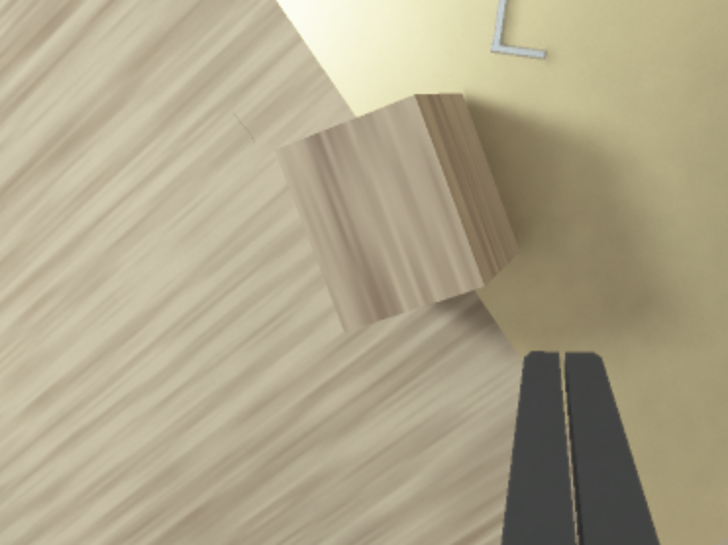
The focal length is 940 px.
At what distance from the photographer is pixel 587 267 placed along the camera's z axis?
287 millimetres

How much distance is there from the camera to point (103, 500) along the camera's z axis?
1.208 ft

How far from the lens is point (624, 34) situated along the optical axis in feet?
0.886

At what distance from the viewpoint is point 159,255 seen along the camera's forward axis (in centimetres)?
34.0

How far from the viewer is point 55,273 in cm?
35.6

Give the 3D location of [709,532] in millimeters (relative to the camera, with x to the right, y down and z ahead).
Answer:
(109, 82, 290)

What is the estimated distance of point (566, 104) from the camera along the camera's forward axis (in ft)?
0.919

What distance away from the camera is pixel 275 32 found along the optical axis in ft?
1.014

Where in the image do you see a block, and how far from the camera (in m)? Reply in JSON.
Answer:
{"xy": [399, 208], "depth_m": 0.250}

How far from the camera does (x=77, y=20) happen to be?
0.333 m
